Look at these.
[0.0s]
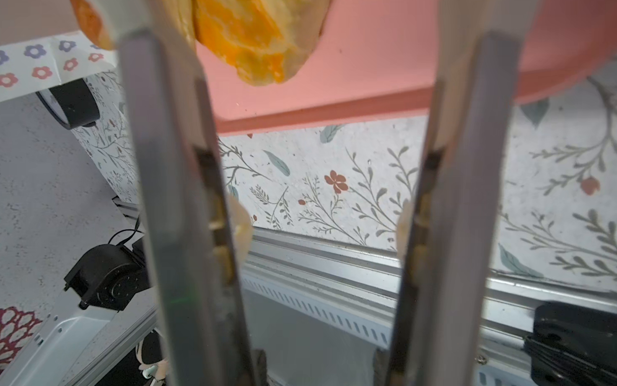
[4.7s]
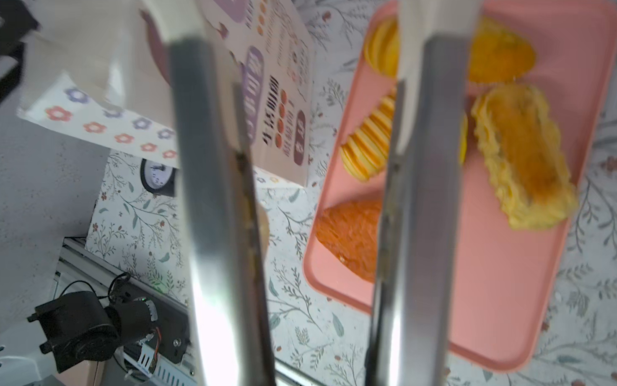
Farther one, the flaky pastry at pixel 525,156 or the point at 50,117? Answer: The flaky pastry at pixel 525,156
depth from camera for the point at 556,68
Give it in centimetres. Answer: 29.9 cm
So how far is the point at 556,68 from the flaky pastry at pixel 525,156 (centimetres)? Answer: 11.8 cm
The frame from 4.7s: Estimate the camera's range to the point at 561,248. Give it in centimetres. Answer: 26.3 cm
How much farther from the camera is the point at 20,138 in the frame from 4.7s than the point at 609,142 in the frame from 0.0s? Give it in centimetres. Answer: 45.5 cm
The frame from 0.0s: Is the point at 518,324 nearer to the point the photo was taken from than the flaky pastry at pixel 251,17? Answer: No
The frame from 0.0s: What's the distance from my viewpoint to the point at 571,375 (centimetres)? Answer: 14.8 cm
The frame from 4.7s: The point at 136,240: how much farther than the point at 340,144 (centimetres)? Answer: 15.6 cm
